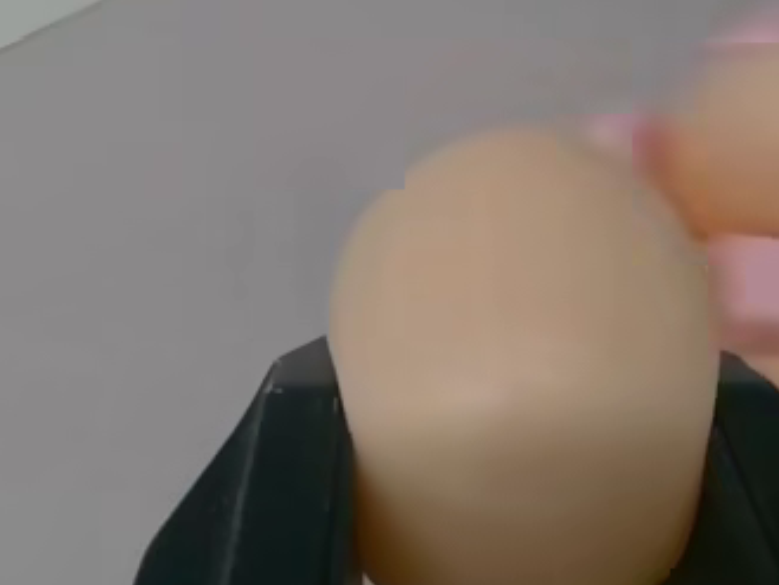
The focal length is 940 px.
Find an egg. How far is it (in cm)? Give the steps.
Position in the image: (529, 361)
Endpoints: (344, 408), (719, 355)
Size in the image = √((719 − 344)² + (408 − 355)²) = 379 px
Real size ≈ 3.0 cm
Depth = focal length × real size ÷ size in the image = 940 × 3.0 ÷ 379 = 7.4 cm
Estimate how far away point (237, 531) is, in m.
0.064
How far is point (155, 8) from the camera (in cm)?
24.7
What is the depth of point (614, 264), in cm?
7.5
